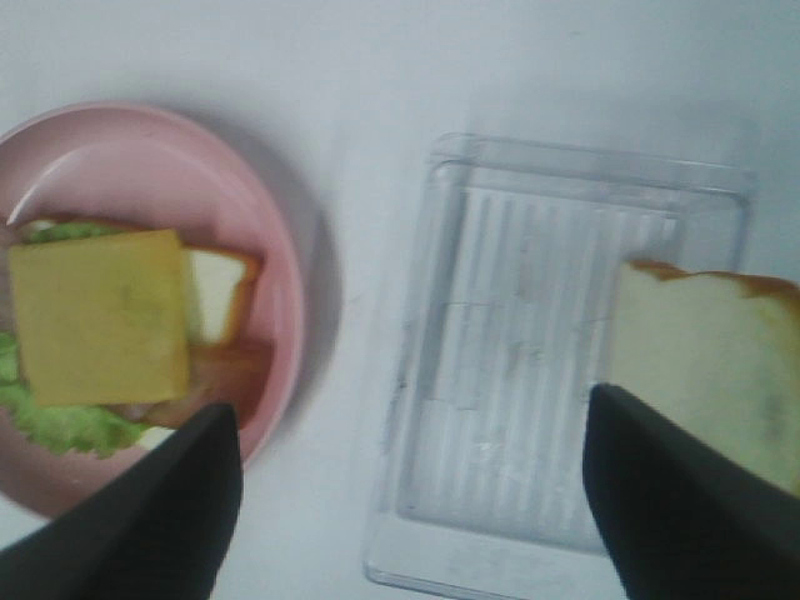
Input: Horizontal position check: is the bread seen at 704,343 right or left of the pink plate seen at 131,163 in the image?
Output: Right
Input: What is the camera-frame offset (left/right, up/down, forward/back) of the pink plate seen at 131,163 relative to the cheese square seen at 98,300? Give it in m.
Output: 0.008 meters to the right; 0.070 meters up; 0.019 meters forward
Input: To put the bread at the pink plate seen at 131,163, which way in the frame must it move? Answer with up or down.
Output: Up
Input: Is the cheese square too broad to fit between fingers with a 0.1 meters opening?
Output: No
